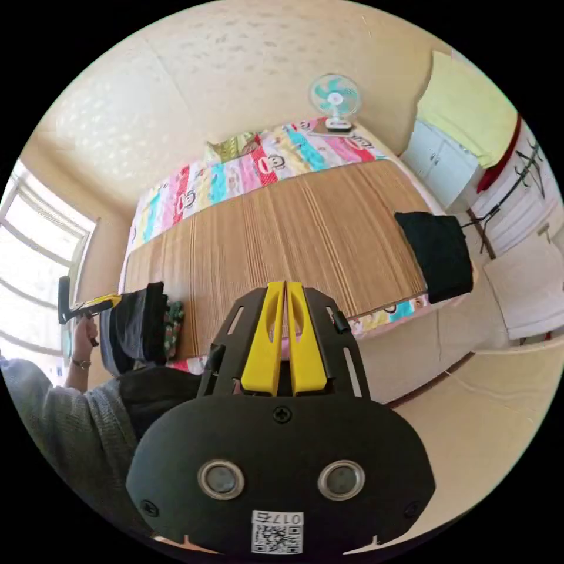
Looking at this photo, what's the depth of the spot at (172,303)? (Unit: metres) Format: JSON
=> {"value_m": 0.772}
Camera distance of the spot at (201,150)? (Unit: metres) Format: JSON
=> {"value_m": 1.115}
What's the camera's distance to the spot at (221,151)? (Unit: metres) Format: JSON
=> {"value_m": 1.028}
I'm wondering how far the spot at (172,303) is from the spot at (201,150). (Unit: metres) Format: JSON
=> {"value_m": 1.453}
